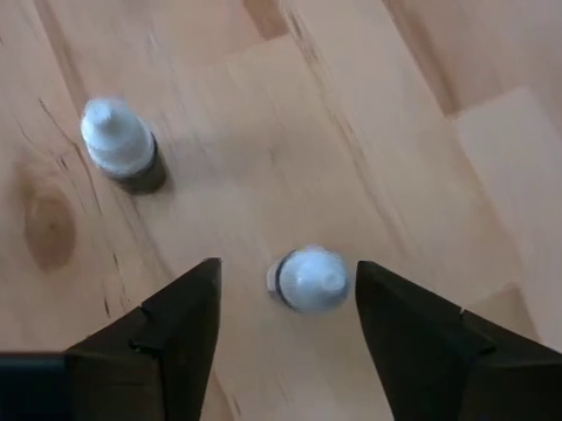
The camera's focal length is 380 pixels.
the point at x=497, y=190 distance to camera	158 millimetres
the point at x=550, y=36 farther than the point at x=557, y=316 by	24 millimetres
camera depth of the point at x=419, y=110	159 millimetres
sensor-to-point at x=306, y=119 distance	150 millimetres
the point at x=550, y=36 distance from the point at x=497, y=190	80 millimetres
